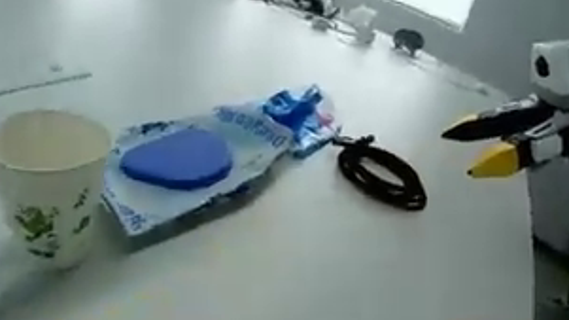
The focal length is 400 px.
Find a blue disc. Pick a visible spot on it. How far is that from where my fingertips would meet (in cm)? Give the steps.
Where the fingertips would meet: at (252, 315), depth ≈ 12.4 cm
Blue disc: at (191, 158), depth ≈ 34.4 cm
Forward = object depth - fingertip depth = 34.4 - 12.4 = 22.0 cm
Right of the fingertips ≈ -5.7 cm
Down from the fingertips ≈ -5.4 cm
Total distance = √(forward² + right² + down²) = √(22.0² + (-5.7)² + (-5.4)²) = 23.4 cm
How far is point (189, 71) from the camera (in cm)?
57.6
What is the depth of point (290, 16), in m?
1.33
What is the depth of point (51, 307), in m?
0.20
